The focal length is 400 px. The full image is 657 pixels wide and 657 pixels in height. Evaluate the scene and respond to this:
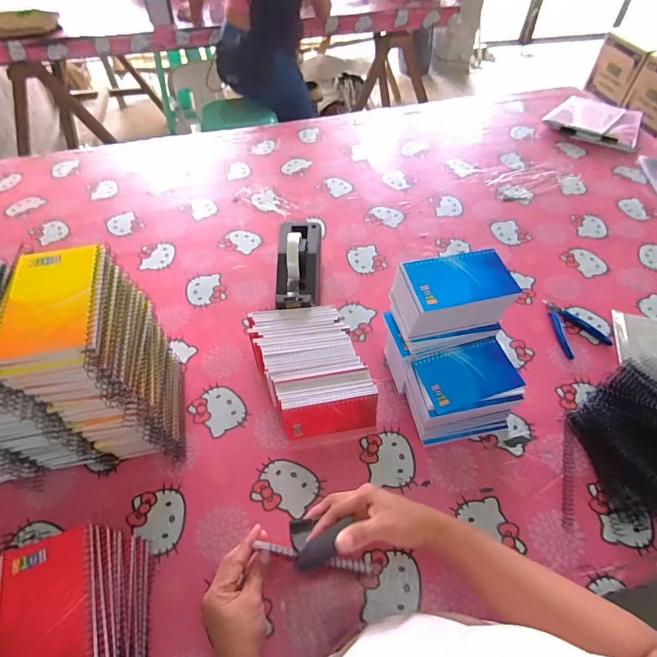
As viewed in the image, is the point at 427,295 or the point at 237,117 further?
the point at 237,117

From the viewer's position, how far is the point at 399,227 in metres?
0.87

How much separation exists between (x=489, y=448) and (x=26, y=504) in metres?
0.64

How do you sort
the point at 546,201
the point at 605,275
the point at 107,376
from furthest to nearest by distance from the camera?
the point at 546,201, the point at 605,275, the point at 107,376

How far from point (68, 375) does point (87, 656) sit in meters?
0.25

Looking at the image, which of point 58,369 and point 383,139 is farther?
point 383,139

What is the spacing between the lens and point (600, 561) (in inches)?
19.41

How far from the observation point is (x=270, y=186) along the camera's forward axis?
3.154 ft

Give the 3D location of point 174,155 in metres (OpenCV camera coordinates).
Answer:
(-0.412, -0.464, 1.076)

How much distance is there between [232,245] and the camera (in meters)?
0.84

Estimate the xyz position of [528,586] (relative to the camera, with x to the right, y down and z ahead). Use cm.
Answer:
(18.6, 24.0, 37.4)

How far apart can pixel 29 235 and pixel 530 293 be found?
1.03 metres

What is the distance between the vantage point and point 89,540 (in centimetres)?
40.4

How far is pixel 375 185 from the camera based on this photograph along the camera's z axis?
3.152ft

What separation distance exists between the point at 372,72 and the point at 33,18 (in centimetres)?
145.2

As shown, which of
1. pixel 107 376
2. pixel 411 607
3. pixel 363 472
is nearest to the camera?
pixel 107 376

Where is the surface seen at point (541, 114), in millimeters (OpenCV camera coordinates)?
(617, -619, 1164)

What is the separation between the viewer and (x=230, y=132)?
3.728 ft

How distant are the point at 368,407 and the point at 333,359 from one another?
8.4cm

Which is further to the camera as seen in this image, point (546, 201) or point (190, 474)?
point (546, 201)

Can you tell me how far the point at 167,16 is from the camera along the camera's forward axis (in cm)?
164.3

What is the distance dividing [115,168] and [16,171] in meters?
0.24

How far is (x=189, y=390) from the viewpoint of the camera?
2.082ft
